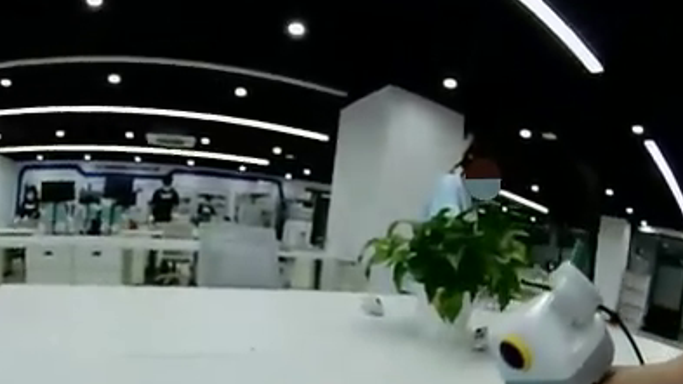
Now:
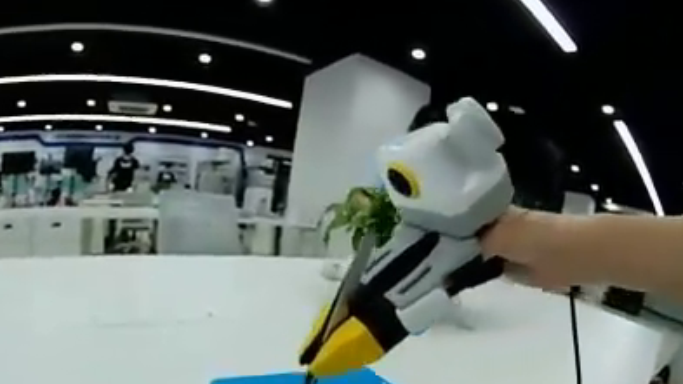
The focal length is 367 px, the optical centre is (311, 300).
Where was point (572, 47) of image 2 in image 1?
[598, 68]
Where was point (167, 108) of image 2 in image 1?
[205, 141]
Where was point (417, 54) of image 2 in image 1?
[449, 84]
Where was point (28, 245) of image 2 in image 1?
[68, 273]
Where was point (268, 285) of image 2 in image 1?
[310, 321]
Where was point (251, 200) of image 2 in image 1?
[290, 233]
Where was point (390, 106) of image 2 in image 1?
[425, 137]
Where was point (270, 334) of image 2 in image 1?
[314, 370]
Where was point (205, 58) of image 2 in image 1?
[241, 91]
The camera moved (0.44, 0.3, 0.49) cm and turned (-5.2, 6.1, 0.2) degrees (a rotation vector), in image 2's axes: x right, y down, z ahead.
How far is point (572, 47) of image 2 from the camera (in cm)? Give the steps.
Same point in image 1: (598, 68)
Lens distortion: too large to triangulate
Depth ~ 187.1 cm
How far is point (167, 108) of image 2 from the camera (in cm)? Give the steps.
Same point in image 1: (205, 141)
Lens distortion: too large to triangulate
Depth ~ 436.1 cm
